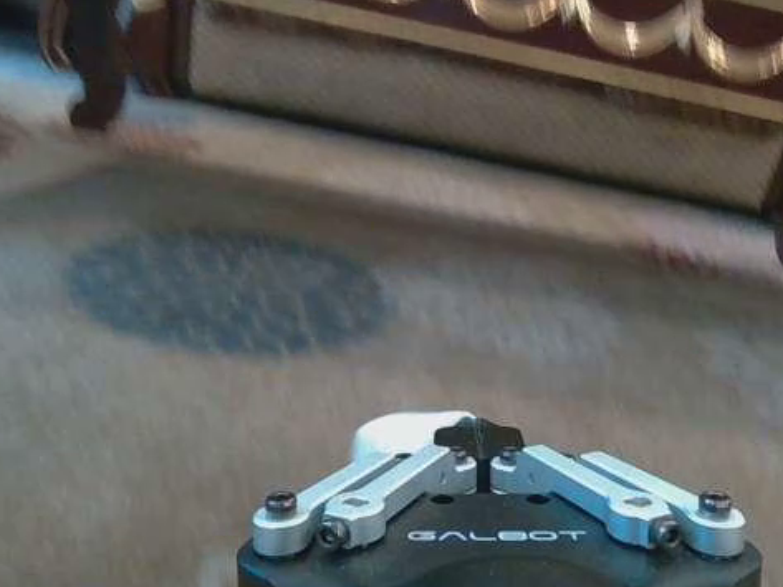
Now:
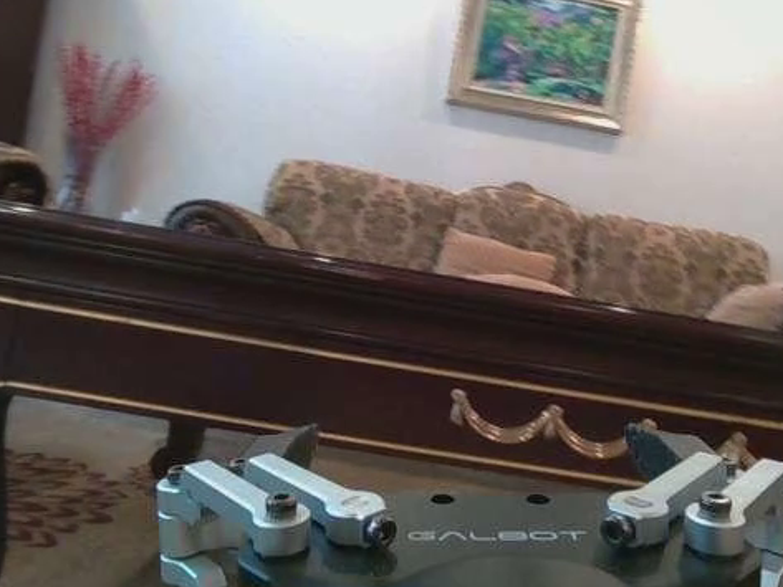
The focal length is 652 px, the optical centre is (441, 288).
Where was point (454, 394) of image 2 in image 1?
out of view
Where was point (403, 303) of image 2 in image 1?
out of view
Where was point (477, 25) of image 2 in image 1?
out of view
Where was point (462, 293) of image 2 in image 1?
out of view
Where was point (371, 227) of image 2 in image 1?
out of view
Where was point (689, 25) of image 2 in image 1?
out of view
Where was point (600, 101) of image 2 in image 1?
out of view
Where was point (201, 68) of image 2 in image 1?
out of view
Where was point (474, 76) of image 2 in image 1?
out of view
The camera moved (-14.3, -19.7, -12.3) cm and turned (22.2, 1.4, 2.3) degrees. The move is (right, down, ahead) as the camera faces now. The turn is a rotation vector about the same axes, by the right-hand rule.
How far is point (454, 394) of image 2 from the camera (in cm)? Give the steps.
Match in image 1: out of view, so can't triangulate
Estimated depth ≈ 73.9 cm
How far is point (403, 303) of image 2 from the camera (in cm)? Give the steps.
Match in image 1: out of view, so can't triangulate
Estimated depth ≈ 71.9 cm
